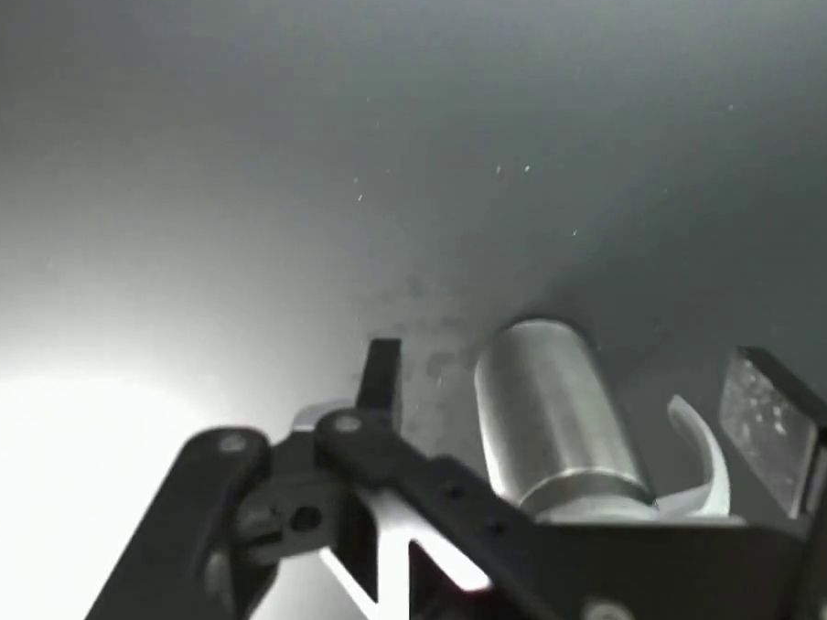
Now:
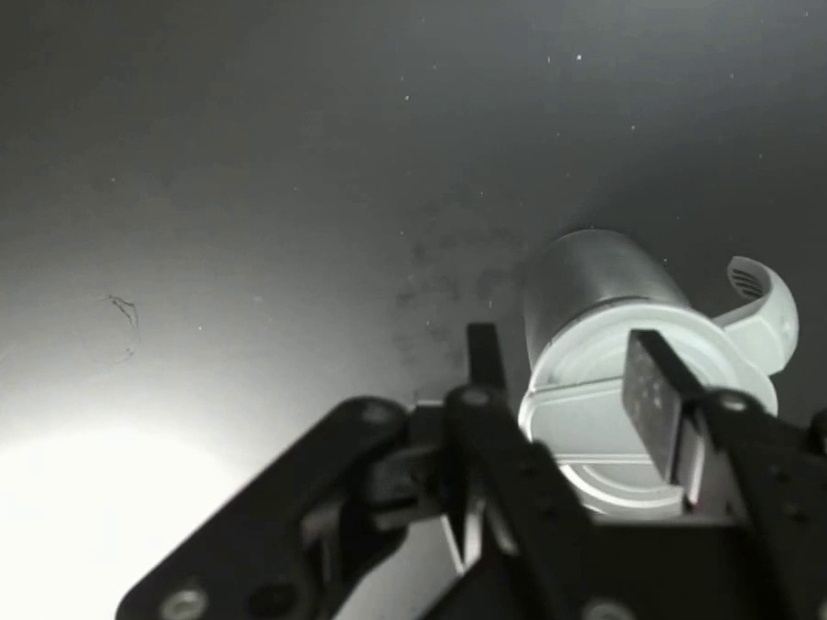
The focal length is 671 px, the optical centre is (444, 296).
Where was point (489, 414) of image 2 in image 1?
on the gripper
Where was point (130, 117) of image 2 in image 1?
[71, 200]
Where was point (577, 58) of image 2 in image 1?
[529, 165]
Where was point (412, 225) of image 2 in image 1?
[367, 311]
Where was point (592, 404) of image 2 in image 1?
hidden
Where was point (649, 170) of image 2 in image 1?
[591, 268]
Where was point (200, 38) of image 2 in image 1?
[147, 126]
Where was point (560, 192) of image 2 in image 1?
[509, 285]
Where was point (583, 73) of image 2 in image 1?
[534, 179]
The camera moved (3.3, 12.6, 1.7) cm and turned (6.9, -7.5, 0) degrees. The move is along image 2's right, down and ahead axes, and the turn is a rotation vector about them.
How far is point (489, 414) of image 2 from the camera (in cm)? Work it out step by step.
In image 1: it moves with the camera, so can't triangulate
Depth ≈ 12.1 cm
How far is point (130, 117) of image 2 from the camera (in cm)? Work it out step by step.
In image 1: (71, 200)
Lens distortion: small
With the camera's turn undone = (71, 200) rotated by (-6.9, 7.5, 0) degrees = (182, 285)
Parallax in y = 285 − 117 = 168 px
Pixels from centre = 285 − 296 = -11 px
Depth = (focal length × move down − pixels from centre × move ahead) / parallax = (671 × 12.6 − (-11) × 1.7) / 168 = (8454.6 − (-18.7)) / 168 = 8473.3 / 168 = 50.4 cm
